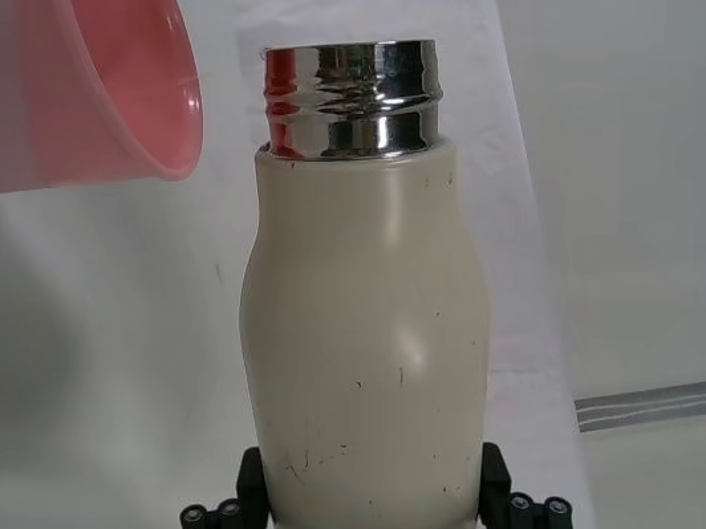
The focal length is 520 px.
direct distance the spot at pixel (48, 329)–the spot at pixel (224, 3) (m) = 0.50
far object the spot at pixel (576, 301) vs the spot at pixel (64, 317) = spot at pixel (576, 301)
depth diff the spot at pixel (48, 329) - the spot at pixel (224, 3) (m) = -0.39
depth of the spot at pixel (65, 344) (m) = 0.21
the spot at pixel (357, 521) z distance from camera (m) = 0.13
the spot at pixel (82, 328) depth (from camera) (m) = 0.22
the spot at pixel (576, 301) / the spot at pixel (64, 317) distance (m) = 0.76
